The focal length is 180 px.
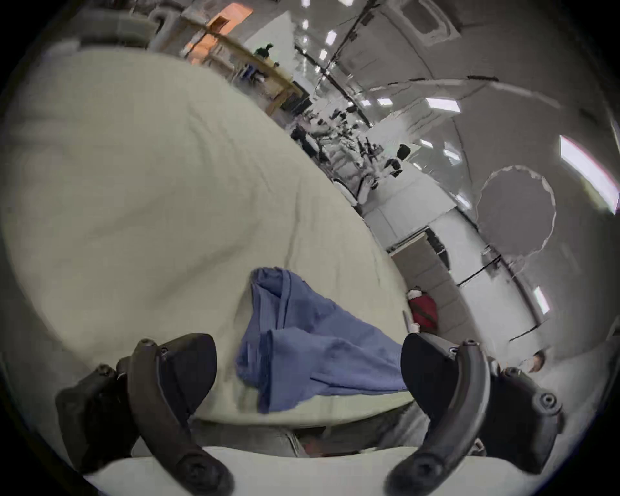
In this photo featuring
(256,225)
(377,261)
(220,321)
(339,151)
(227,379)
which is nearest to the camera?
(227,379)

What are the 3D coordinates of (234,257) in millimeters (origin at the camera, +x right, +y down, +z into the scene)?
(-78, 9, 178)

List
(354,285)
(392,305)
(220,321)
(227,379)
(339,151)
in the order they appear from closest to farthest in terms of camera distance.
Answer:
(227,379) < (220,321) < (354,285) < (392,305) < (339,151)

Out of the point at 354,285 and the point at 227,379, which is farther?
the point at 354,285

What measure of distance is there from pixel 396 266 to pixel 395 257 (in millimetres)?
101

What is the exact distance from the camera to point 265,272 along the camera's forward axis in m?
0.190

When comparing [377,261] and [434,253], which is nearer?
[377,261]

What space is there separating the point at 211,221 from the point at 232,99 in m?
0.707

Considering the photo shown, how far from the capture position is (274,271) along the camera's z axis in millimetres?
197

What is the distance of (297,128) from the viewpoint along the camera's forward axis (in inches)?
124.52

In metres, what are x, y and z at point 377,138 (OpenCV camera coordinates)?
(2.164, -3.559, 4.993)

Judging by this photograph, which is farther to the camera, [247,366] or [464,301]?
[464,301]

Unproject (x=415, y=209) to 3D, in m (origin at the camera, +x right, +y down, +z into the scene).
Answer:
(1.866, -0.689, 2.875)

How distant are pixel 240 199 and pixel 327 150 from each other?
16.838ft

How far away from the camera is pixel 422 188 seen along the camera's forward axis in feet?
9.564

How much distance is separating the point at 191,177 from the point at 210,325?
0.558ft

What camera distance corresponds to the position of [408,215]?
292.8 centimetres

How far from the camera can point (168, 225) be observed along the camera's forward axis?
12.9cm

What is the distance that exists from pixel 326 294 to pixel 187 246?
0.215m

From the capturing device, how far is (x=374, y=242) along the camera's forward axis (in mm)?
1126

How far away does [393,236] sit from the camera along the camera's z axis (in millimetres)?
2998

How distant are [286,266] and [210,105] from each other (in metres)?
0.476

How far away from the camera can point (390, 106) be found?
5279mm
